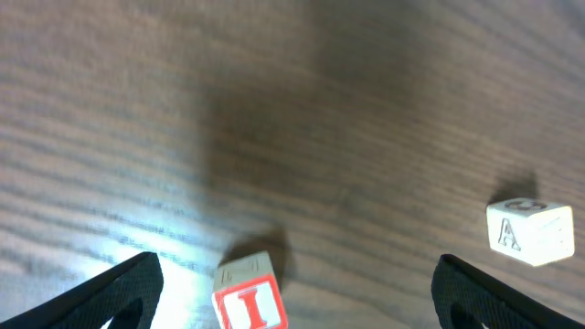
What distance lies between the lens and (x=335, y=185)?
175mm

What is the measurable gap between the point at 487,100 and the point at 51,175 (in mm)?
256

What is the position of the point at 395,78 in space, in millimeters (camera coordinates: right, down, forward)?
(61, -53, 179)

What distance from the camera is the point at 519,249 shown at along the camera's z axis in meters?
0.176

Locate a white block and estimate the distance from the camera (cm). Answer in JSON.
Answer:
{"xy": [529, 232], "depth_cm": 16.8}

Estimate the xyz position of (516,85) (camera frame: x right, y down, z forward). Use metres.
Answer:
(0.148, -0.053, 0.196)

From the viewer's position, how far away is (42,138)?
145 mm

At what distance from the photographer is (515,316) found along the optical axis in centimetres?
6.1

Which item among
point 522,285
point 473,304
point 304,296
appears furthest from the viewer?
point 522,285

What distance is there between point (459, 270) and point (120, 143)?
15.7 centimetres

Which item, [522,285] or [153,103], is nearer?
[153,103]

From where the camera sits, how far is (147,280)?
0.289 feet

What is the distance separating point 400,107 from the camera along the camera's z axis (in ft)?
0.593

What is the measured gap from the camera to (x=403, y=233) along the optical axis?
0.185 metres

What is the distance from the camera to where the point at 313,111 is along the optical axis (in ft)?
0.559

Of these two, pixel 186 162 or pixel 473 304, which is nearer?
pixel 473 304

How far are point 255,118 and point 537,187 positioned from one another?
7.81 inches

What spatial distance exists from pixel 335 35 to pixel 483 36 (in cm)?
10.0
